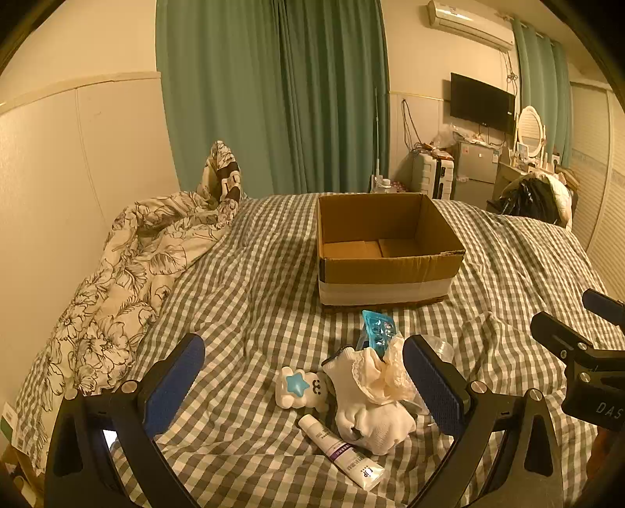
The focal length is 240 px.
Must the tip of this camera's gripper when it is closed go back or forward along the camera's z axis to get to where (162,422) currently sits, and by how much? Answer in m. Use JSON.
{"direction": "back", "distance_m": 0.072}

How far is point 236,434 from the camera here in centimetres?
20.7

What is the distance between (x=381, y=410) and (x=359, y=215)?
35.5 cm

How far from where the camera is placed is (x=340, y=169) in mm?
2186

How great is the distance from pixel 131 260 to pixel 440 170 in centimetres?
193.6

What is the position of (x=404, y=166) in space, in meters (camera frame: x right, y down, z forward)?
(0.950, -0.950, 1.971)

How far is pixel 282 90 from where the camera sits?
1.736m

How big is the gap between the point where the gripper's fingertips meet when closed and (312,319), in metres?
0.236

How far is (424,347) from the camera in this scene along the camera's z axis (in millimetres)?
91

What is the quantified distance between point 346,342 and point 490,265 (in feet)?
1.172

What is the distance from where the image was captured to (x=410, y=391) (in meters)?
0.203

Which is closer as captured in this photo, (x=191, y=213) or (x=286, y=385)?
(x=286, y=385)

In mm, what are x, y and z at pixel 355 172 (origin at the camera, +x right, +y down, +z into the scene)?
(512, -922, 2179)

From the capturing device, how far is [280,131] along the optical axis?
1.819 meters

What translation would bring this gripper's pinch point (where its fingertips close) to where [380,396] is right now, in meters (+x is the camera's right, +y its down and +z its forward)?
(0.077, 0.092, 0.074)

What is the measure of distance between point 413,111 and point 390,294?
2123mm

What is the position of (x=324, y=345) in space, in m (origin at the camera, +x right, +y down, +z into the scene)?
(0.030, 0.110, 0.330)

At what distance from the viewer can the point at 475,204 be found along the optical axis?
160.6 centimetres

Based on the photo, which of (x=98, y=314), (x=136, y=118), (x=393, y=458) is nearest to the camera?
(x=393, y=458)

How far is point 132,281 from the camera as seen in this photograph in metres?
0.401

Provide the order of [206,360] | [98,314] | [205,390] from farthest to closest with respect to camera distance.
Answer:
[98,314], [206,360], [205,390]

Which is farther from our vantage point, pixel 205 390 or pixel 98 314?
pixel 98 314

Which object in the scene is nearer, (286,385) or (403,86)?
(286,385)

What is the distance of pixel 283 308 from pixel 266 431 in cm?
19.4

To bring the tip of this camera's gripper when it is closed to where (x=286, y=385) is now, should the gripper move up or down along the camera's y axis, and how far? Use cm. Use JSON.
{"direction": "down", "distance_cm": 9.5}

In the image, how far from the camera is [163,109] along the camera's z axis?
558 millimetres

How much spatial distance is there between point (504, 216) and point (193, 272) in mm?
919
